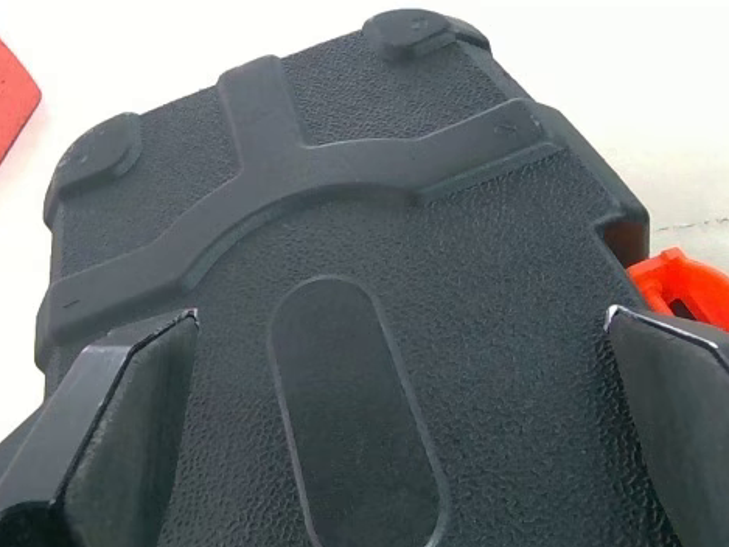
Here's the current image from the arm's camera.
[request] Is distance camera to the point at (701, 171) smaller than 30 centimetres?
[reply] yes
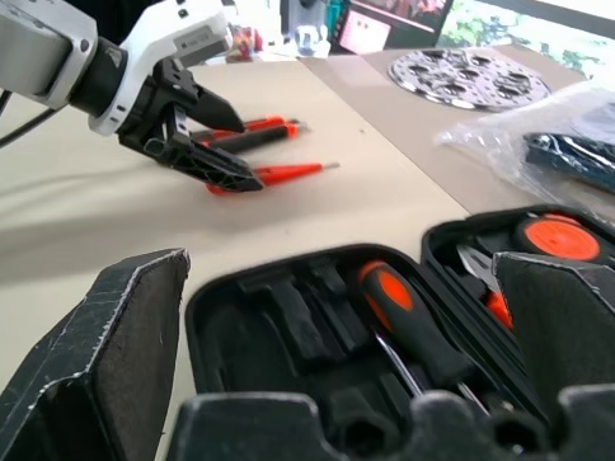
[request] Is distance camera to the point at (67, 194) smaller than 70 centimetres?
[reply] yes
